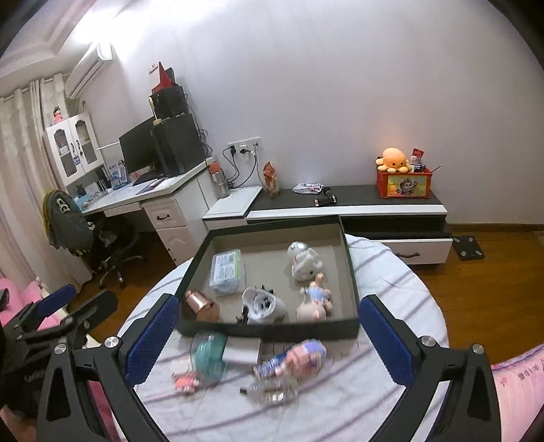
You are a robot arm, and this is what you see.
Query: Distance of the white charger at (x=261, y=304) from camera < 20 centimeters? Yes or no?
Result: No
Query: Distance, the white charger at (x=261, y=304) to the pig doll at (x=315, y=297)? Reply in plain English.
Result: I get 7.8 centimeters.
Query: The pig doll at (x=315, y=297) or the dark open box at (x=272, y=330): which one is farther away from the camera? Reply in plain English.
Result: The pig doll is the more distant one.
Query: Estimate how far from the lens point (x=276, y=203) is. Reply in plain English.
Result: Its depth is about 133.9 centimeters.
Query: Could you work out the distance between the dark open box at (x=272, y=330) and point (x=197, y=76)? Reply in plain English.
Result: That's roughly 157.9 centimeters.
Query: Q: distance between point (x=184, y=208) and point (x=311, y=198)? Reply in plain English.
Result: Straight line: 75.5 centimeters.
